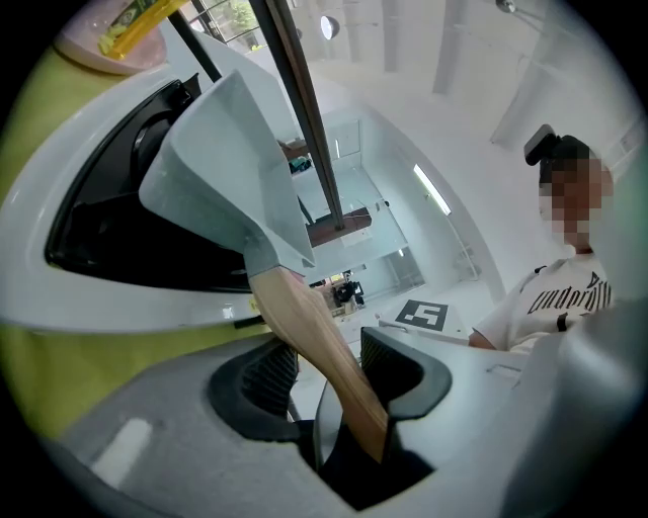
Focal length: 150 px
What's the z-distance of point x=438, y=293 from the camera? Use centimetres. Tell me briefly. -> Point x=438, y=293 is at a depth of 271.0 cm.
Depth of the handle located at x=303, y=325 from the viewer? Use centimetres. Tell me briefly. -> The camera sees the handle located at x=303, y=325 at a depth of 7.4 cm.
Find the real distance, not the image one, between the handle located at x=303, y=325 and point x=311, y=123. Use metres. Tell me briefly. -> The distance of the handle located at x=303, y=325 from point x=311, y=123 is about 0.627 m.
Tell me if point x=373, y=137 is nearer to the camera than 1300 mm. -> No
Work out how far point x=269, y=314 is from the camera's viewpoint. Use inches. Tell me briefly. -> The depth of point x=269, y=314 is 3.0 in.
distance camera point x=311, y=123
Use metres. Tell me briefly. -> Measured from the camera, point x=311, y=123 is 0.445 m away.
